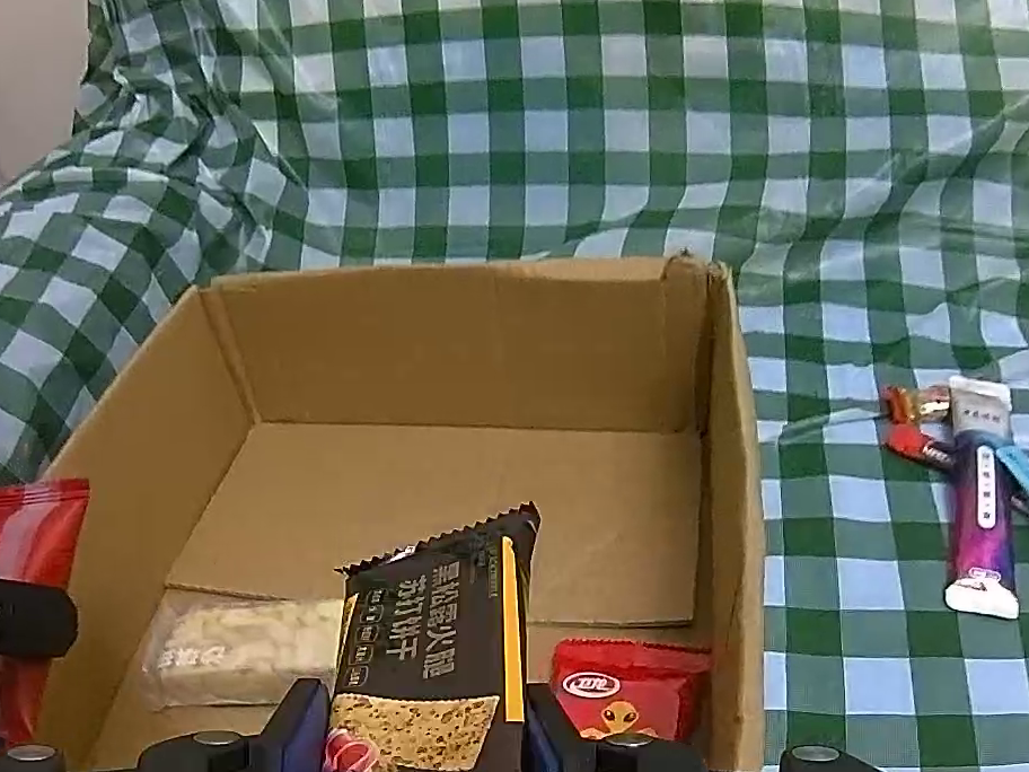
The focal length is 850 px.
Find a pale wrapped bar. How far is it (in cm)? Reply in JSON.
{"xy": [240, 645], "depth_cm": 34.4}
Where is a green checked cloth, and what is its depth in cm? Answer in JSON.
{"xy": [768, 29], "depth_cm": 48.2}
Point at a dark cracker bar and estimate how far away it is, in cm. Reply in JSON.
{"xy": [434, 693], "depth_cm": 13.4}
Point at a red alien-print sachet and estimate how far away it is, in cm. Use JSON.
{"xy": [629, 687], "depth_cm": 31.0}
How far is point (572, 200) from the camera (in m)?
0.576
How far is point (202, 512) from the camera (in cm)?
44.0
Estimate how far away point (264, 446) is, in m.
0.474
